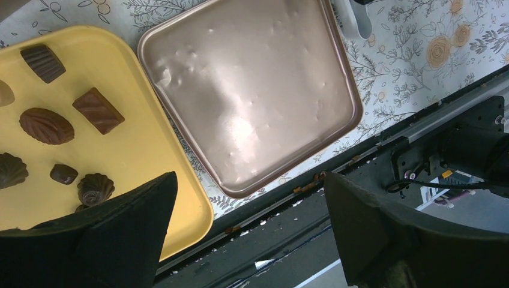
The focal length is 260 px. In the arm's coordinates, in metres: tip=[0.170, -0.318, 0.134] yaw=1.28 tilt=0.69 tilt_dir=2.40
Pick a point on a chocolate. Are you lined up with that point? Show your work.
Chocolate: at (92, 105)
Where the gripper would land if lowered straight down: (212, 135)
Error right in the picture ≈ -0.098 m
Error up in the picture ≈ 0.035 m
Picture right, in the arm's axes = (cos(yaw), sin(yaw)) = (cos(1.28), sin(1.28)) = (0.287, 0.958)
Picture up, in the arm's axes = (-sin(yaw), cos(yaw)) = (-0.958, 0.287)
Move = error right × picture right + error up × picture up = -0.098 × (0.287, 0.958) + 0.035 × (-0.958, 0.287) = (-0.062, -0.084) m
Target = tip + move = (0.170, -0.318) + (-0.062, -0.084) = (0.108, -0.402) m
Length of the move = √((-0.062)² + (-0.084)²) = 0.104 m
Lined up (within 0.02 m)? 0.104 ≥ 0.02, so no
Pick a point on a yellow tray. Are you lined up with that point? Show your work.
Yellow tray: at (138, 152)
Where the gripper would land if lowered straight down: (212, 135)
Error right in the picture ≈ -0.070 m
Error up in the picture ≈ -0.010 m
Picture right, in the arm's axes = (cos(yaw), sin(yaw)) = (cos(1.28), sin(1.28)) = (0.287, 0.958)
Picture up, in the arm's axes = (-sin(yaw), cos(yaw)) = (-0.958, 0.287)
Move = error right × picture right + error up × picture up = -0.070 × (0.287, 0.958) + (-0.010) × (-0.958, 0.287) = (-0.011, -0.070) m
Target = tip + move = (0.170, -0.318) + (-0.011, -0.070) = (0.159, -0.388) m
Length of the move = √((-0.011)² + (-0.070)²) = 0.071 m
Lined up (within 0.02 m)? 0.071 ≥ 0.02, so no
